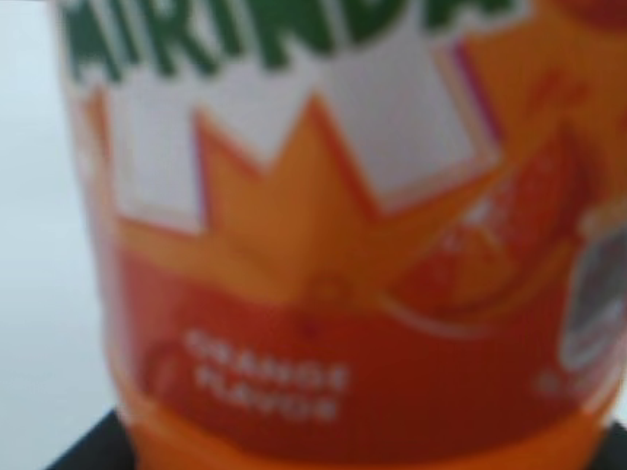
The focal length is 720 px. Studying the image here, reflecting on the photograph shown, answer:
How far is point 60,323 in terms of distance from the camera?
270 millimetres

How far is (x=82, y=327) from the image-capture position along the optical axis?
26.9 cm

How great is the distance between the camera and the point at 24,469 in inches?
8.43

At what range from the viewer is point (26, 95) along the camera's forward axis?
458mm

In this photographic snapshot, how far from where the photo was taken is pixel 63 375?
0.811ft

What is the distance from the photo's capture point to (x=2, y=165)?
1.232 feet

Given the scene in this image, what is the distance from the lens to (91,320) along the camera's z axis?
272mm

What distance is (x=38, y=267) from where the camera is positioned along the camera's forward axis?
0.981 feet

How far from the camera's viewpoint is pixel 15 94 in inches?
18.11
